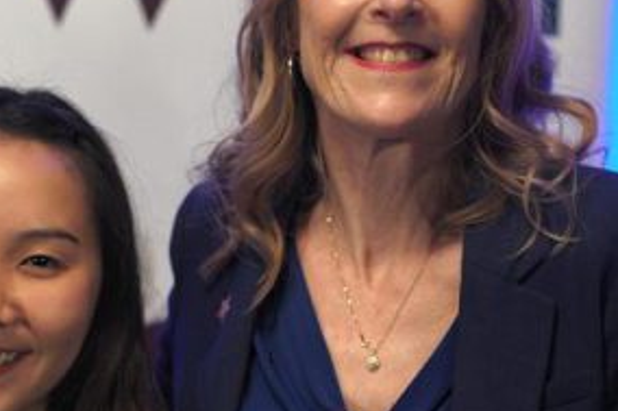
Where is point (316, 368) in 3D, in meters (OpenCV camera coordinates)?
(0.01, 0.24, 2.43)

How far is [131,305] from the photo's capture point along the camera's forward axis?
2.52 meters

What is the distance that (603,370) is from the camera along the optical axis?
7.49 feet

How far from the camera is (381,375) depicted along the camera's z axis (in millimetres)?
2410

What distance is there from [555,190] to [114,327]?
2.27ft

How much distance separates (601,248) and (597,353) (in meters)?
0.15

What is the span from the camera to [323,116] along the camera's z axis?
257cm

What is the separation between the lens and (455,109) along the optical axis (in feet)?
8.12

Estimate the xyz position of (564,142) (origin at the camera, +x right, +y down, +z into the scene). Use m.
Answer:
(0.39, -0.10, 2.52)

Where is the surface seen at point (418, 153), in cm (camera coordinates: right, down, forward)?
(17, -8, 251)

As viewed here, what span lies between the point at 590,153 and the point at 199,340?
26.5 inches

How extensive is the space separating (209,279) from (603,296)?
0.66m

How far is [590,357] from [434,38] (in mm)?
514

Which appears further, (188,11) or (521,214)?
(188,11)

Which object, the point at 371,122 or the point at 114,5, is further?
the point at 114,5

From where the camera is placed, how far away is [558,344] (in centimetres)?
230

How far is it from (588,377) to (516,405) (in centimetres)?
11

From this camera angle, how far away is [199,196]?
9.10 feet

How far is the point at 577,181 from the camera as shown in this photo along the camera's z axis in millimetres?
2399

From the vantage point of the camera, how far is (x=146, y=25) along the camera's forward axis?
3887 millimetres

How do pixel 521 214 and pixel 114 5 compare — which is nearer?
pixel 521 214
